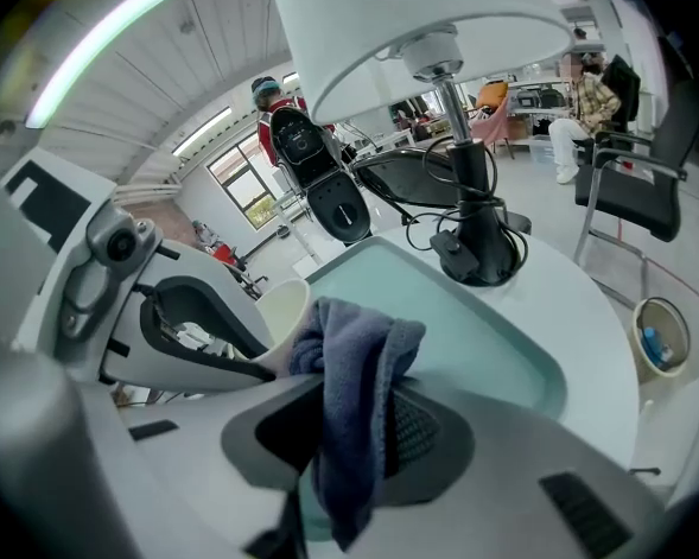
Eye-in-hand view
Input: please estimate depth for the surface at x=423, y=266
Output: 8.6 inches from the camera.
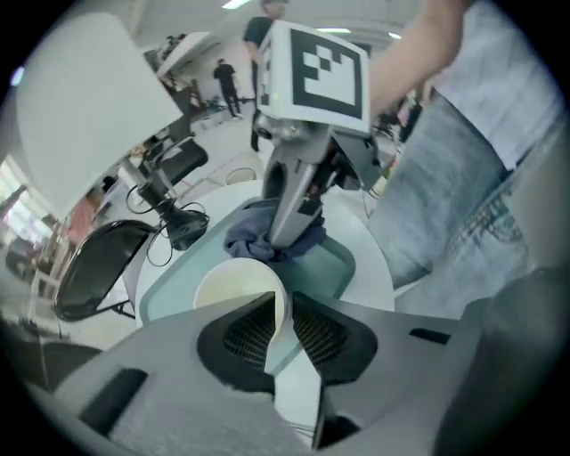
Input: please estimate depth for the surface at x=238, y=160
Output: 65.3 inches from the camera.
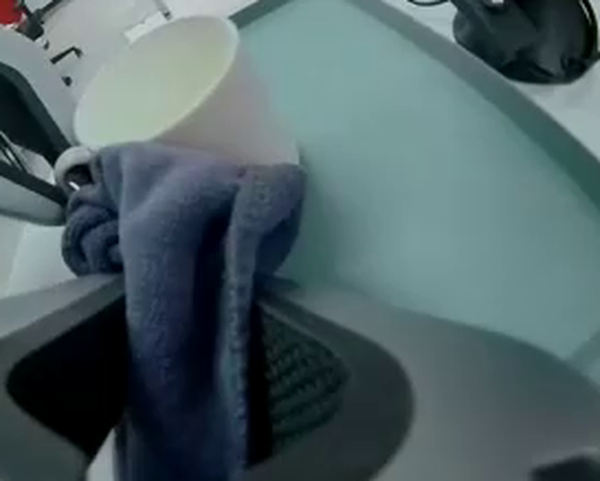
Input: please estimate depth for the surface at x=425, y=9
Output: 8.5 inches from the camera.
